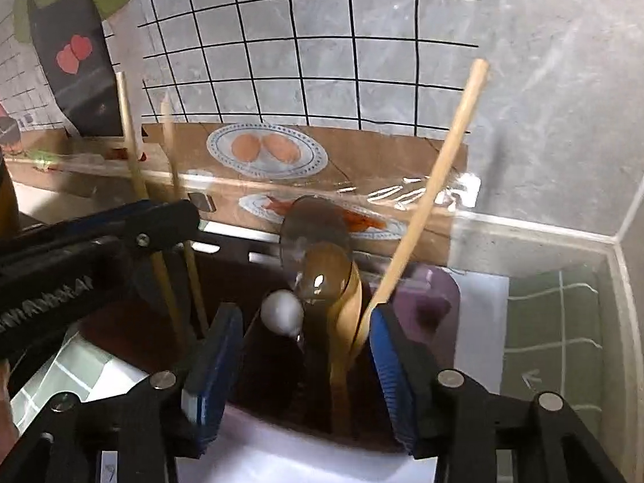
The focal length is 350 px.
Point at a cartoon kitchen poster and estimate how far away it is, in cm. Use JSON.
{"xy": [249, 2], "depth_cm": 20.9}
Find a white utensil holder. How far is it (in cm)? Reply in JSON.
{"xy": [307, 479], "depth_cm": 18.2}
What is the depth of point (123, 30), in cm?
25.8
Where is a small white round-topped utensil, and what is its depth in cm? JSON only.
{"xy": [281, 311], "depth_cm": 16.7}
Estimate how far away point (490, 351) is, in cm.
22.7
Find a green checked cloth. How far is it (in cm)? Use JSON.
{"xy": [553, 330], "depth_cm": 20.7}
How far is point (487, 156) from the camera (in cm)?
22.3
